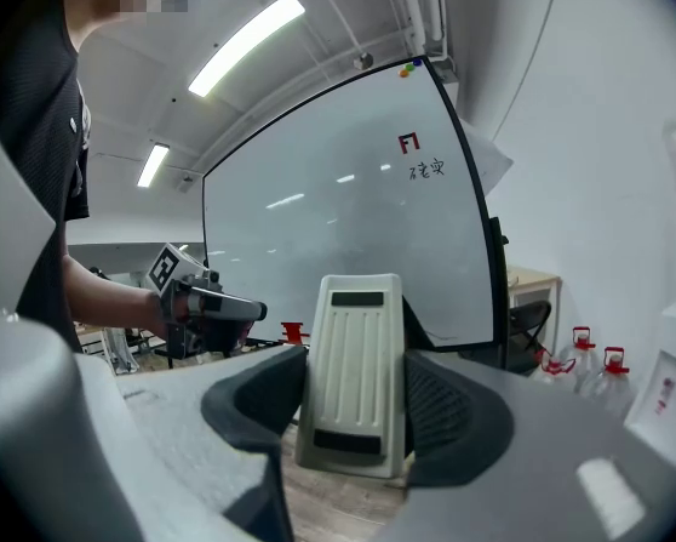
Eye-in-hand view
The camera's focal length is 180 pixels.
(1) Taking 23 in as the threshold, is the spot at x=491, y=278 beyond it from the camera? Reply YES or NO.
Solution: NO
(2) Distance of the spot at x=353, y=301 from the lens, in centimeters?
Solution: 10.4
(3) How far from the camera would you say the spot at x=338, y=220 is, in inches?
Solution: 21.3
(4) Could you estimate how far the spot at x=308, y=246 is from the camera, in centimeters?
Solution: 60.5
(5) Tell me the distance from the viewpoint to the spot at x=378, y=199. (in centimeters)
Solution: 47.8
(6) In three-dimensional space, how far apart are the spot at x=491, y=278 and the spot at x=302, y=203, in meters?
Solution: 0.613
